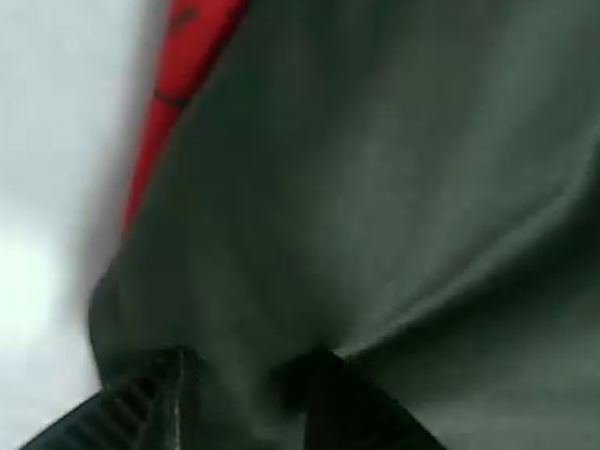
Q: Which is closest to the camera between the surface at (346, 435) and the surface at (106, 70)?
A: The surface at (346, 435) is closer.
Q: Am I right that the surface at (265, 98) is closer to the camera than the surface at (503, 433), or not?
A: yep
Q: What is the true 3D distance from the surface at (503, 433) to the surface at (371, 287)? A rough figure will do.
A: approx 4 centimetres
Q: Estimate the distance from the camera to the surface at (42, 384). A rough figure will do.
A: 15 centimetres, roughly.
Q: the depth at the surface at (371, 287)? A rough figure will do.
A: The camera is 12 centimetres from the surface at (371, 287).
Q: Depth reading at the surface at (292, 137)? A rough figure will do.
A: It's 12 centimetres away.
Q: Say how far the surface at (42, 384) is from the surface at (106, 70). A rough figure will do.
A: It comes to 7 centimetres.
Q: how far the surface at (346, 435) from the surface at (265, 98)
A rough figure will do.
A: It's about 5 centimetres.
